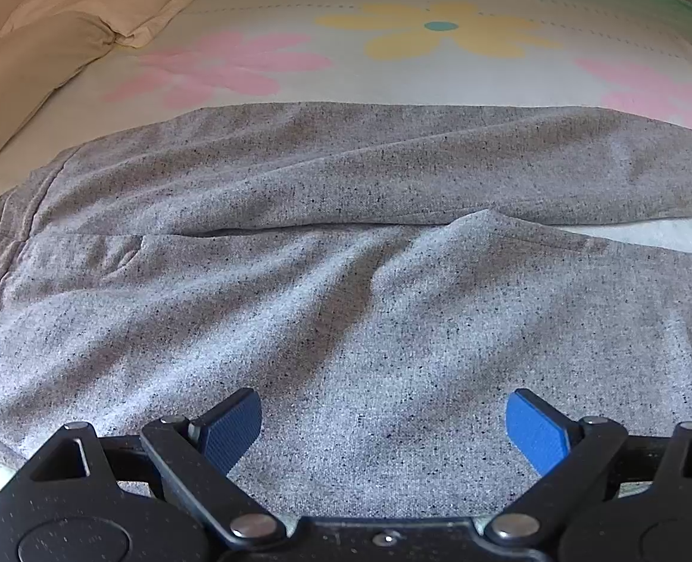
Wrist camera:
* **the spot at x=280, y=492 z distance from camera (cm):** 20.3
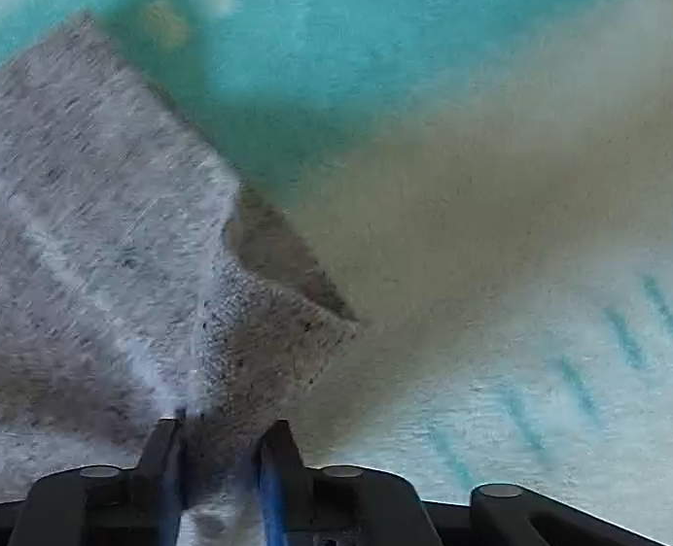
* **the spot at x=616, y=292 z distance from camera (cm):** 17.9
